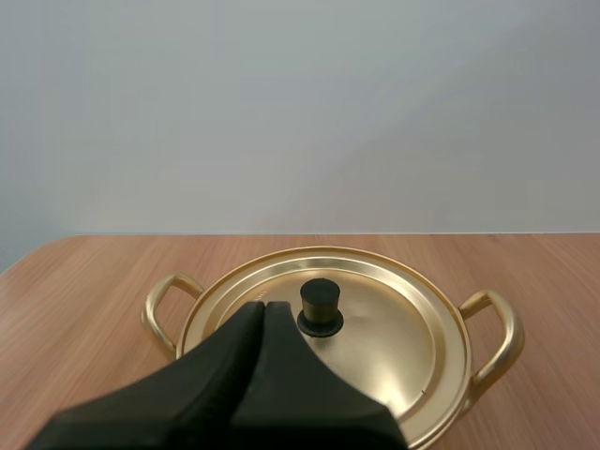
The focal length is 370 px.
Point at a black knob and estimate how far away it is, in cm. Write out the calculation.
Location: (320, 319)
Edges: (320, 278), (320, 337)
Span in pixels = 337 - 278 = 59 px
Actual span: about 3.2 cm
Depth = focal length * actual span / span in pixels = 370 * 3.2 / 59 = 20.1 cm
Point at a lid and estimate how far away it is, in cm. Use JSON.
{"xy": [400, 349], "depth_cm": 19.6}
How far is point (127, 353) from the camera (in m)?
0.285
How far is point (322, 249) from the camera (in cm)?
28.1
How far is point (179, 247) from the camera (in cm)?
42.0
